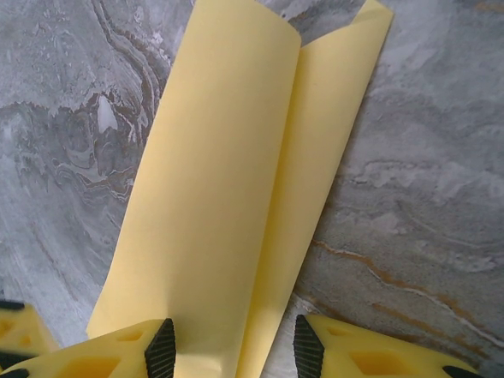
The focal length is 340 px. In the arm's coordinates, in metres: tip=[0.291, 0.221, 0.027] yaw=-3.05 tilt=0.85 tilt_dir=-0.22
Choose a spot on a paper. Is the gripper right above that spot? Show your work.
Paper: at (242, 154)
Going straight down, the gripper lands at: (258, 319)
Offset right in the image ~ -0.001 m
Offset up in the image ~ 0.048 m
Image right, in the arm's axes = (cos(yaw), sin(yaw)) = (cos(-3.05), sin(-3.05)) = (-0.996, -0.091)
Image up, in the arm's axes = (-sin(yaw), cos(yaw)) = (0.091, -0.996)
Move = offset right * image right + offset up * image up = -0.001 * (-0.996, -0.091) + 0.048 * (0.091, -0.996) = (0.005, -0.048) m
New position = tip + move = (0.291, 0.221) + (0.005, -0.048) = (0.296, 0.173) m
Length of the move = sqrt(0.005**2 + (-0.048)**2) = 0.048 m
Lined up (within 0.02 m)? 0.048 >= 0.02, so no
